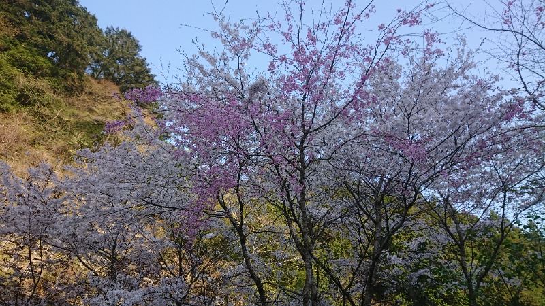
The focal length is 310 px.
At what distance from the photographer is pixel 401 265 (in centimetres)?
688

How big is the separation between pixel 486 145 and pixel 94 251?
7544 mm

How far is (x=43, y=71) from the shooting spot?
16594 mm

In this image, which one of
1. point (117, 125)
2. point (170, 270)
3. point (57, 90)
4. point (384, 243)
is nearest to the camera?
point (384, 243)

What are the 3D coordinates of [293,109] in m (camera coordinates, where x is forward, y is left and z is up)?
(5.49, -0.36, 0.76)

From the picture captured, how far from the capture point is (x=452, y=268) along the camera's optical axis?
23.0 ft

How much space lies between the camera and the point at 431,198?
6996 mm

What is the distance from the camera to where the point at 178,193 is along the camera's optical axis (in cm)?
622

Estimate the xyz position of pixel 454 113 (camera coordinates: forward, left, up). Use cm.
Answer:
(559, -326, 71)

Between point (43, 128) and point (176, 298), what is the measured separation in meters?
14.7

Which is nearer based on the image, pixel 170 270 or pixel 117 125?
pixel 117 125

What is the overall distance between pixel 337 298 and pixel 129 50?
22876 millimetres

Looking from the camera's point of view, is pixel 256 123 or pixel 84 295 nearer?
pixel 256 123

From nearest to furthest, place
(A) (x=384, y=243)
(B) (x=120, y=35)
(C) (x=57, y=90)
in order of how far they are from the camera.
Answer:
(A) (x=384, y=243) < (C) (x=57, y=90) < (B) (x=120, y=35)

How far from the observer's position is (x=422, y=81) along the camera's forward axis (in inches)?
223

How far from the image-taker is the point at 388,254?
24.1 ft

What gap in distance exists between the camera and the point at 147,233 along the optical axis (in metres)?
6.84

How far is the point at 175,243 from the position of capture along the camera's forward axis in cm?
652

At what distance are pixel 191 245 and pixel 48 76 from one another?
53.6 ft

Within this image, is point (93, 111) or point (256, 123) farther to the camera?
point (93, 111)

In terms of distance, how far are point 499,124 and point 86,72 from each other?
2277cm

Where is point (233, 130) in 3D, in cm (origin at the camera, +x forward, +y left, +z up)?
(479, 60, 35)

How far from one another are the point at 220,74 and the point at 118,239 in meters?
3.95
